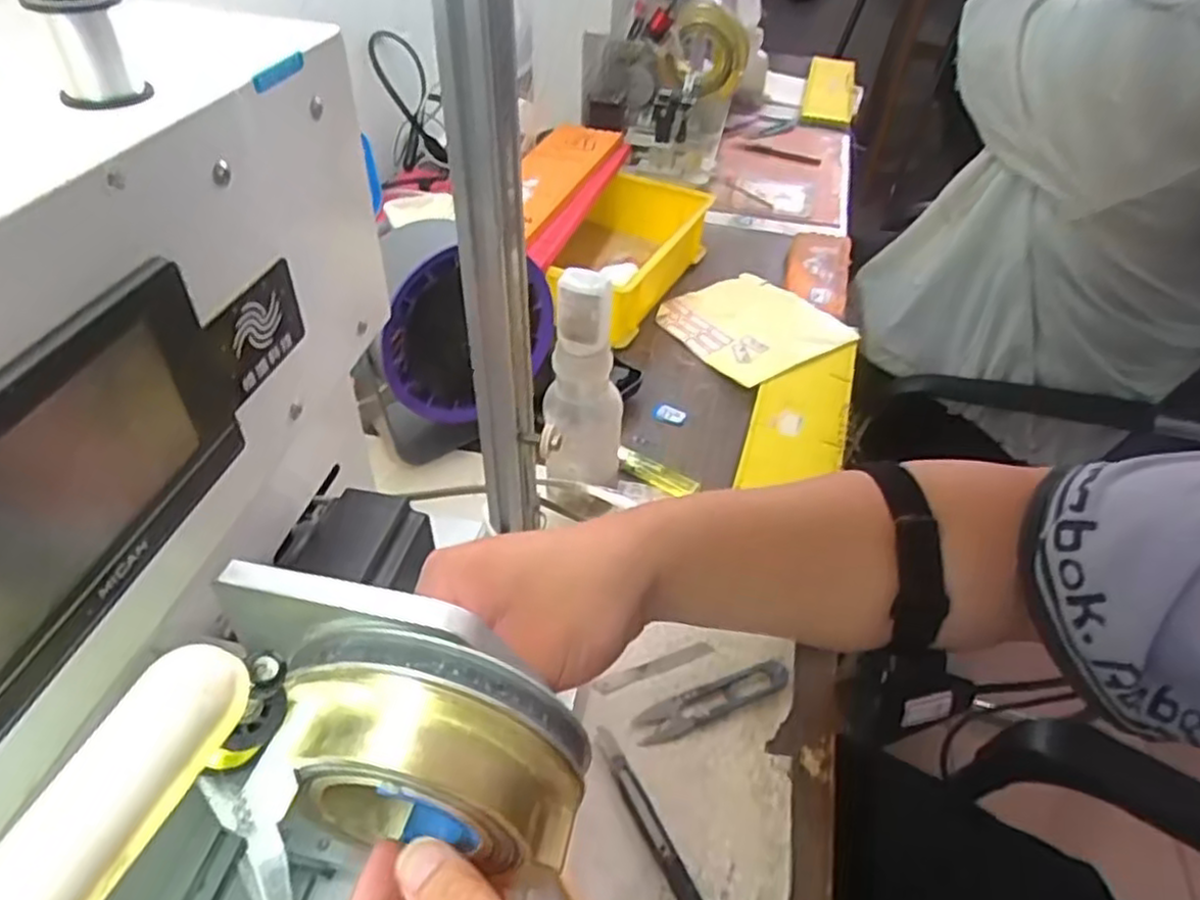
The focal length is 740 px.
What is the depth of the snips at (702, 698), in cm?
45.5
